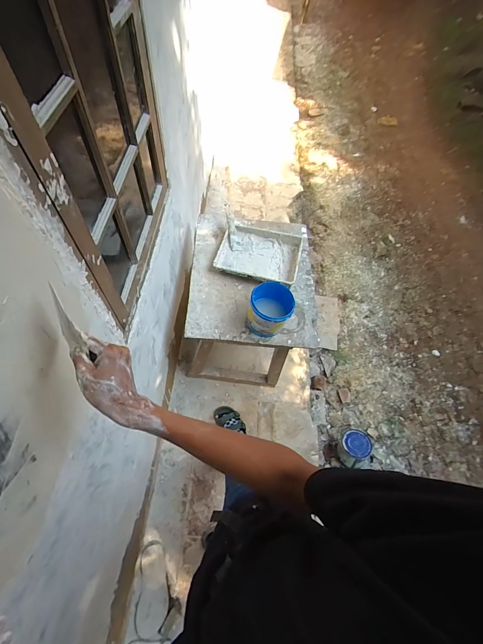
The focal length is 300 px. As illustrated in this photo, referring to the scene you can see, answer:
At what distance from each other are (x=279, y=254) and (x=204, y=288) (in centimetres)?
40.4

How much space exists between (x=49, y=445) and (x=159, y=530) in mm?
1037

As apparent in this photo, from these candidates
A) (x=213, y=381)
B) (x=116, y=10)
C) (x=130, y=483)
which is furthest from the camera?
(x=213, y=381)

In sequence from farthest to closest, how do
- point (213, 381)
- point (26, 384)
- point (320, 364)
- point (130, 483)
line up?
point (320, 364), point (213, 381), point (130, 483), point (26, 384)

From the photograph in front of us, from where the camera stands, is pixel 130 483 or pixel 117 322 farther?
pixel 130 483

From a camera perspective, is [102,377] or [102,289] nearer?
[102,377]

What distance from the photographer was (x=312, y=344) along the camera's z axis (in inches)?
48.23

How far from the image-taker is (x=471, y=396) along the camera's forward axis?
77.43 inches

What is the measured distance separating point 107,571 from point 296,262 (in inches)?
49.73

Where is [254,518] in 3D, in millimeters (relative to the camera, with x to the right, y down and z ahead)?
(20, 303, 466)

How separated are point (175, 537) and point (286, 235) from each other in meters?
1.436

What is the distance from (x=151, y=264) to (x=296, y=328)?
62.0 centimetres

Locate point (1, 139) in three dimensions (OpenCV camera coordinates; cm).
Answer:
(-28.5, -21.7, 35.9)

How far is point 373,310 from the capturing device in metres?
2.228

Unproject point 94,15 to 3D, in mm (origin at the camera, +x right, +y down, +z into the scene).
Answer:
(-277, -577, 567)

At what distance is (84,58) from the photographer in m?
0.600

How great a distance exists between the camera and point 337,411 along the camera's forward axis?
69.88 inches

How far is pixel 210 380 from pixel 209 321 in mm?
539

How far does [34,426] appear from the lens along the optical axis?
464 mm

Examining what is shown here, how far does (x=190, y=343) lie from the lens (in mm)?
1671

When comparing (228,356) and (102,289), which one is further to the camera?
(228,356)

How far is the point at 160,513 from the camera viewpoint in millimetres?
1327

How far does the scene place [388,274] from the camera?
8.088ft
